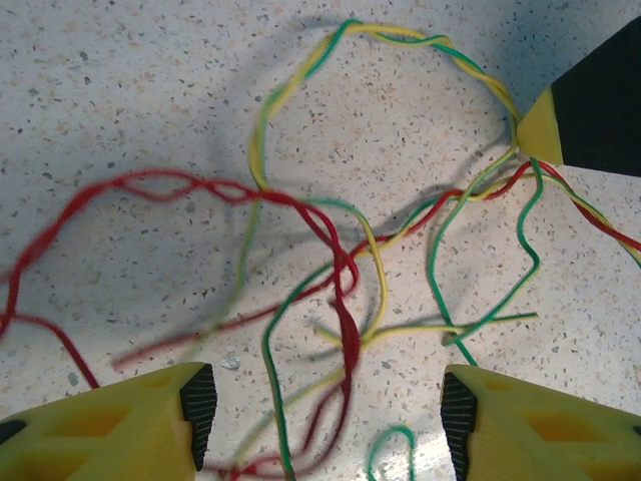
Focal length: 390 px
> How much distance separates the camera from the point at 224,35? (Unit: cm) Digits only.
19.0
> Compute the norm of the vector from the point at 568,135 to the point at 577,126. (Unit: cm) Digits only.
0.5
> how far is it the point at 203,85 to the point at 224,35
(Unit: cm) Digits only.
2.9
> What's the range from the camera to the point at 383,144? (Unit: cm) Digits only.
20.1
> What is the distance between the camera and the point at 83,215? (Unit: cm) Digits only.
16.7
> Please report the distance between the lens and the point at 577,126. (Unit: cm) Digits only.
16.4
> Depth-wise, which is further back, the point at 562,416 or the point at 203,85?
point at 203,85
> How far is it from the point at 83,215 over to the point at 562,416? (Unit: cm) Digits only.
18.0
